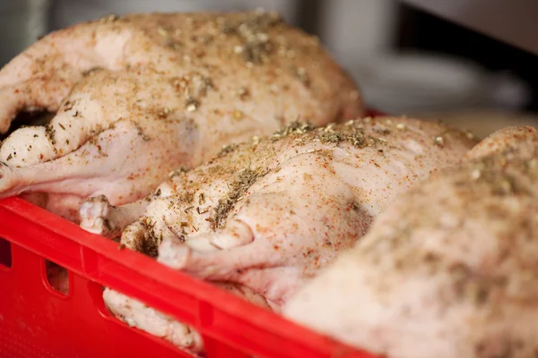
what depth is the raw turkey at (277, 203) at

Depth: 28.1 inches.

